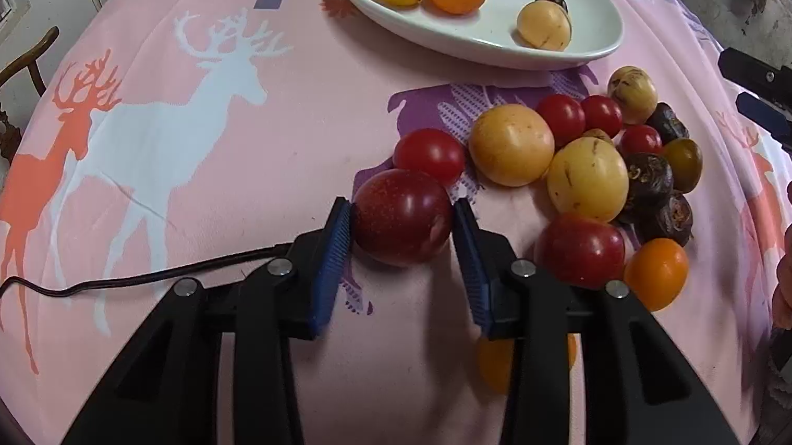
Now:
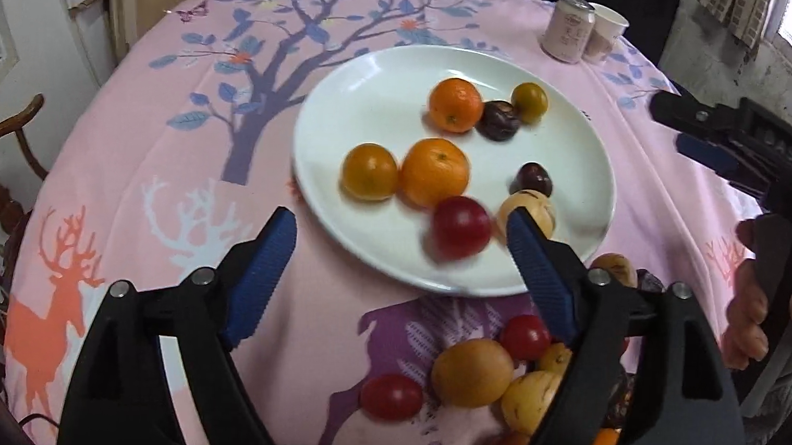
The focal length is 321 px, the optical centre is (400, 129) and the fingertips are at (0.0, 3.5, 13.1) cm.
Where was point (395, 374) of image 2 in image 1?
[432, 130]
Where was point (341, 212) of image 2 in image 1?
[373, 9]
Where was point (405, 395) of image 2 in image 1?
[444, 154]
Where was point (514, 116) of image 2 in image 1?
out of view
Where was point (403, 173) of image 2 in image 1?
out of view
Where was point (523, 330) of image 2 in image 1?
[557, 106]
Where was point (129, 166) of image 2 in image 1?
[159, 12]
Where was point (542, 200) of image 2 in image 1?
[559, 8]
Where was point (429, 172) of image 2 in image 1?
out of view
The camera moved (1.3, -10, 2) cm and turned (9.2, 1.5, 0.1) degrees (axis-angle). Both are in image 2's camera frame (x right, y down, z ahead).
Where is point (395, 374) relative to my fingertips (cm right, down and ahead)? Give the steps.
Match in image 1: (432, 130)
Lens distortion: too large to triangulate
Estimated depth ≈ 12.7 cm
Right of the camera ≈ -0.3 cm
Down from the camera ≈ 12.4 cm
From the fingertips = (right, down, depth) − fingertips = (-0.3, 12.4, 12.7) − (0.0, 3.5, 13.1) = (-0.3, 8.9, -0.4) cm
Between the fingers? no
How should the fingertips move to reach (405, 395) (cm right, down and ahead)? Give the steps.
Match in image 1: (444, 154)
Lens distortion: too large to triangulate
Estimated depth ≈ 11.6 cm
Right of the camera ≈ 0.2 cm
Down from the camera ≈ 12.9 cm
From the fingertips = (right, down, depth) − fingertips = (0.2, 12.9, 11.6) − (0.0, 3.5, 13.1) = (0.2, 9.4, -1.5) cm
Between the fingers? no
